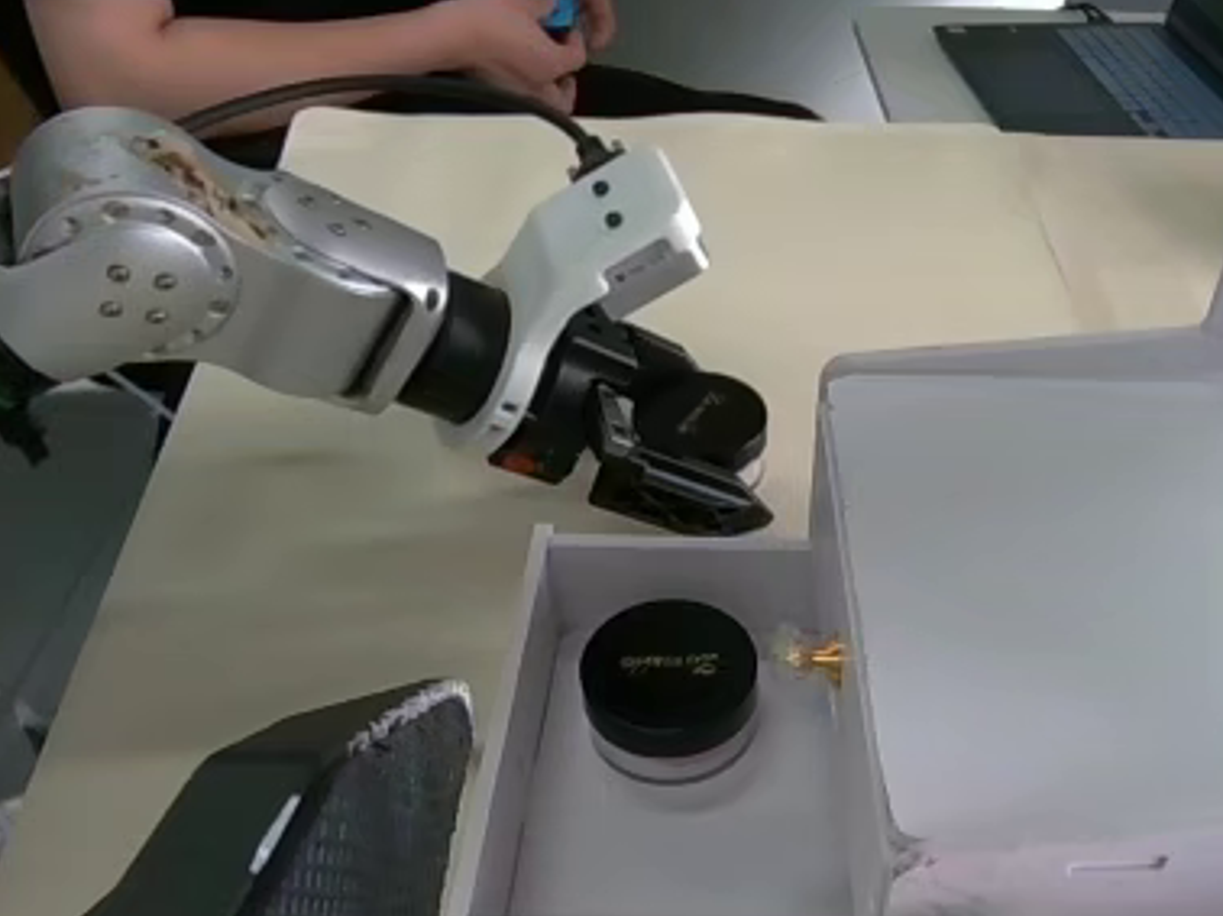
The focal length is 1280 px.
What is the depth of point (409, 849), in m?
0.088
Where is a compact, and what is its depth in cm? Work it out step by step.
Location: (668, 674)
Edges: (669, 600), (669, 781)
Size in pixels = 781 - 600 = 181 px
Real size ~ 5.5 cm
Distance = focal length * real size / size in pixels = 1280 * 5.5 / 181 = 38.9 cm
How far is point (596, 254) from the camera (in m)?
0.396
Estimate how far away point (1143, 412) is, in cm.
35.5
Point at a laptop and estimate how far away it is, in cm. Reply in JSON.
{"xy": [1198, 76], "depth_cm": 112.5}
